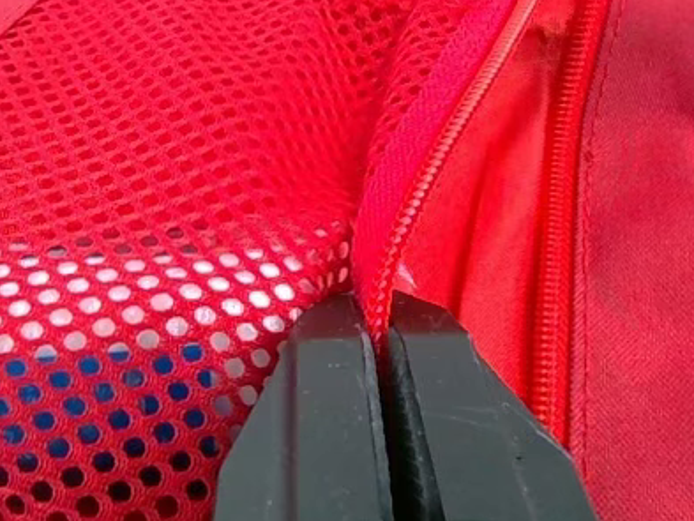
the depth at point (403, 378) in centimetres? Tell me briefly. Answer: The picture puts point (403, 378) at a depth of 7.0 cm.
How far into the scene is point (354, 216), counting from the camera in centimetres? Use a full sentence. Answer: From where the picture was taken, point (354, 216) is about 10.8 cm away.
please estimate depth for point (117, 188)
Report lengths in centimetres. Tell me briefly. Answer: The distance from the camera to point (117, 188) is 10.8 cm.
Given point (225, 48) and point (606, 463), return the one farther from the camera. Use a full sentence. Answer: Of point (225, 48) and point (606, 463), the camera is farther from point (225, 48).
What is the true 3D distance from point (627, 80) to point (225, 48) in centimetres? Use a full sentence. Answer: The direct distance between point (627, 80) and point (225, 48) works out to 7.6 cm.
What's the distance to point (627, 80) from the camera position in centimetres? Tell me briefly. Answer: The distance from the camera to point (627, 80) is 13.2 cm.
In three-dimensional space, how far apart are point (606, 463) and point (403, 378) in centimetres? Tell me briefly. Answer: The 3D distance between point (606, 463) and point (403, 378) comes to 4.3 cm.
